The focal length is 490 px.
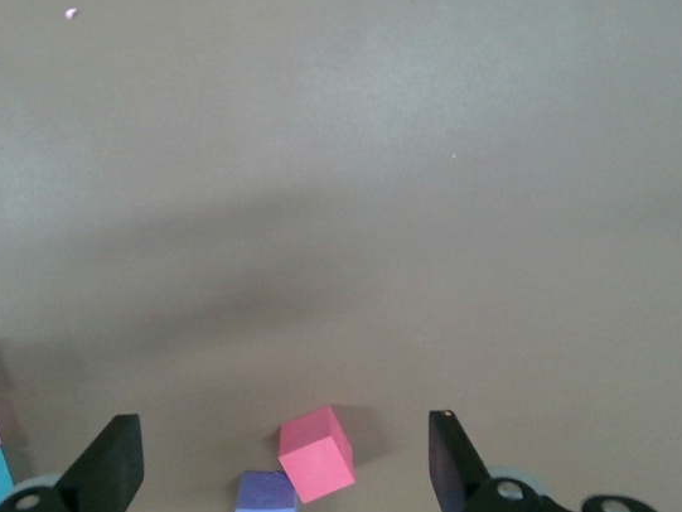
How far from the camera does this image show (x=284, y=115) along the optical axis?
18.59 inches

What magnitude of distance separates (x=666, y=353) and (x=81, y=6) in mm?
694

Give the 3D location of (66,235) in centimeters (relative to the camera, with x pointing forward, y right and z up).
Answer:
(49.5, -28.8, 2.2)

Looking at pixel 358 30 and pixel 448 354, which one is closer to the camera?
pixel 358 30

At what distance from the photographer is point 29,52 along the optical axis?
17.84 inches

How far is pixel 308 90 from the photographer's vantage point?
0.47 meters

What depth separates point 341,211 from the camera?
0.49 m

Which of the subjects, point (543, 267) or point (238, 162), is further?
point (543, 267)

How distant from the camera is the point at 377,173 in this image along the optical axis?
48.7cm

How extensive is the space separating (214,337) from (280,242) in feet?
0.42

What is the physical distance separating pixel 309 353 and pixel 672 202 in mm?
402

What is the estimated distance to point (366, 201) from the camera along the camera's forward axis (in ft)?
1.62

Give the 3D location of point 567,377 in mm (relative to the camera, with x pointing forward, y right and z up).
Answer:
(542, 246, -132)

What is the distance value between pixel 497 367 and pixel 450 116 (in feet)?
0.89

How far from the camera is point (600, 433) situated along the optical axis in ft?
1.83

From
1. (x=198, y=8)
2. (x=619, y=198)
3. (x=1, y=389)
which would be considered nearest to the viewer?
(x=198, y=8)

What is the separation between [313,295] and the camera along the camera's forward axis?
515mm
